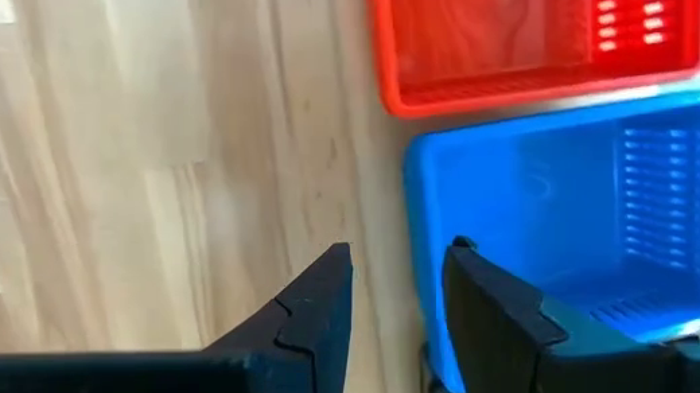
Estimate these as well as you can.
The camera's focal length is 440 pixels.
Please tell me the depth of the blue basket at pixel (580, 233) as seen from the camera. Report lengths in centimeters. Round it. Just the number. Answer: 32
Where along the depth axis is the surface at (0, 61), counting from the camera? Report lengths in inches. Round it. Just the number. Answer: 9
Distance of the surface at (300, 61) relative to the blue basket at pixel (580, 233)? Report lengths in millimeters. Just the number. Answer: 233
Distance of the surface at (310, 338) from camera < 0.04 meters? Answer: No.
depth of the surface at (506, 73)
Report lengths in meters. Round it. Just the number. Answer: 0.27
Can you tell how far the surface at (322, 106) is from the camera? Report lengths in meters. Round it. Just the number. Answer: 0.27
